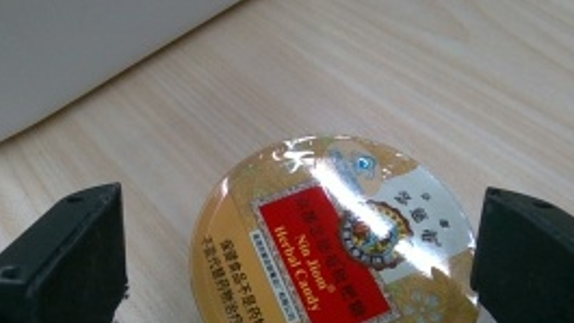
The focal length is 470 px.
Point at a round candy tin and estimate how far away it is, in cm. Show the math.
Pixel: (332, 259)
Edges: (191, 275), (468, 275)
Size in pixels = 468 − 191 = 277 px
Real size ≈ 6.5 cm
Depth = focal length × real size ÷ size in pixels = 470 × 6.5 ÷ 277 = 11.0 cm
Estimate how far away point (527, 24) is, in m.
0.19
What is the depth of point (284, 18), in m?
0.20
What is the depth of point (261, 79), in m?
0.18
